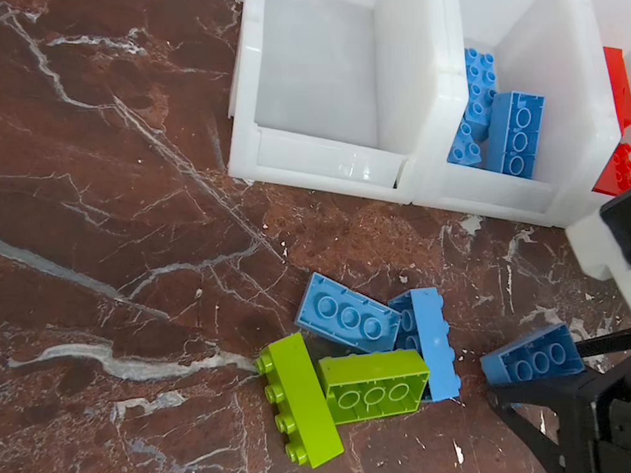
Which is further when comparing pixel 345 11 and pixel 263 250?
pixel 345 11

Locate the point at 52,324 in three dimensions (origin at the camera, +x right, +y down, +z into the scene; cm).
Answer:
(-13.8, 4.4, 22.5)

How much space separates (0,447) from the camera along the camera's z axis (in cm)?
20.0

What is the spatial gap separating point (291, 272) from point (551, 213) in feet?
0.641

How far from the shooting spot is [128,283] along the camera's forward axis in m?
0.243

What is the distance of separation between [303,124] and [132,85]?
4.39 inches

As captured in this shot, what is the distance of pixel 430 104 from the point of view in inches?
10.16

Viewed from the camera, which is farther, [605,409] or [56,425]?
[56,425]

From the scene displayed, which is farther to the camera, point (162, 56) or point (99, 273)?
point (162, 56)

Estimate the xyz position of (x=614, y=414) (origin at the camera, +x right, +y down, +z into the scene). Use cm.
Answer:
(13.2, 7.4, 17.9)

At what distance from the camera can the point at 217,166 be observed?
28.3 cm

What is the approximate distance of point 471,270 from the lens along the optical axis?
31.8 cm

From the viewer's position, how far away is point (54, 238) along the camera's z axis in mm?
239

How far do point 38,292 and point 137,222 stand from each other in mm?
62

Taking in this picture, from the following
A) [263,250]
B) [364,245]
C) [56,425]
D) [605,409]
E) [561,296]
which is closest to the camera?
[605,409]

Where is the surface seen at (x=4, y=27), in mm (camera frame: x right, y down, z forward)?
(-184, -114, 272)

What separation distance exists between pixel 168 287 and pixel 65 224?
0.210 ft

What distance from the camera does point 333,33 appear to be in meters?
0.347

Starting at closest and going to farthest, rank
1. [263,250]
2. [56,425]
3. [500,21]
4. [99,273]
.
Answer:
[56,425], [99,273], [263,250], [500,21]

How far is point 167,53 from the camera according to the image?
30.0 centimetres

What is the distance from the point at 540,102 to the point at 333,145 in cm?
17.5

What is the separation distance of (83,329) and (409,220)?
0.720 feet

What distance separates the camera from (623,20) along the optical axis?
1.220ft
